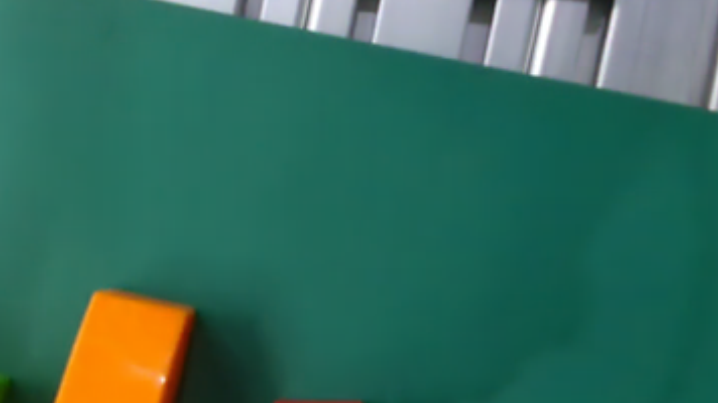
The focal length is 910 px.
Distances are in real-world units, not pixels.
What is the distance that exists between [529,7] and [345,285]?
0.379ft

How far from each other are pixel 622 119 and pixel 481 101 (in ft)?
0.160

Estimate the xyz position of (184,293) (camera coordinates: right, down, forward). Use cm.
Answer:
(-6.0, 3.2, 31.0)

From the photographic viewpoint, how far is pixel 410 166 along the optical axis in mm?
315

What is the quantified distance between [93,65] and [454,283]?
0.475 ft

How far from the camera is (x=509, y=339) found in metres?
0.316

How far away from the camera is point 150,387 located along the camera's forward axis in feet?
0.910

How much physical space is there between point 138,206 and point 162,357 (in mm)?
57

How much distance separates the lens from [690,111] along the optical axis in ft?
1.052

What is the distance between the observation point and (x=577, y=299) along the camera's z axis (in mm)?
317

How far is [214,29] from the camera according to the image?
1.027 feet

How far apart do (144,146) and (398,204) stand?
0.294 feet

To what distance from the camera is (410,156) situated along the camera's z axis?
31.5 centimetres

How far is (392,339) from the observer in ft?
1.029

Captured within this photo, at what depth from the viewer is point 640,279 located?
1.045 feet

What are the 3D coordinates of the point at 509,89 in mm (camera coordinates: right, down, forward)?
(52, -38, 318)

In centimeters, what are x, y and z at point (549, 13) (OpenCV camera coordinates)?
(6.6, -6.5, 32.3)

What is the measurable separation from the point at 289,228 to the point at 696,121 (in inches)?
5.70
